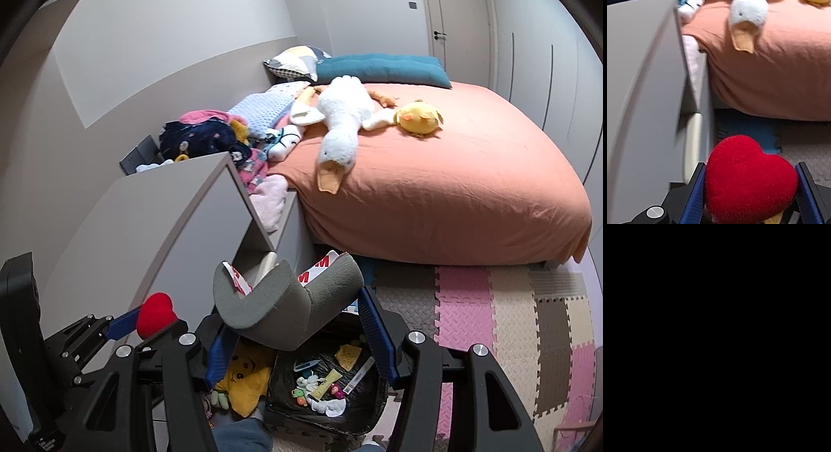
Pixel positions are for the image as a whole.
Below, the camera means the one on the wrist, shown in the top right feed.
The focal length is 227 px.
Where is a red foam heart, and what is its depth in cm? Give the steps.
Location: (750, 182)
Opposite edges: (706, 163), (783, 212)
Apparent size = sqrt((783 - 706)^2 + (212 - 163)^2) = 91 px
Physical size ≈ 4.3 cm
Depth = focal length * physical size / apparent size = 227 * 4.3 / 91 = 10.7 cm
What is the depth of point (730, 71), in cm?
80.1
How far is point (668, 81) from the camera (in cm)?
32.2
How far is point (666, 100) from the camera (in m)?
0.316
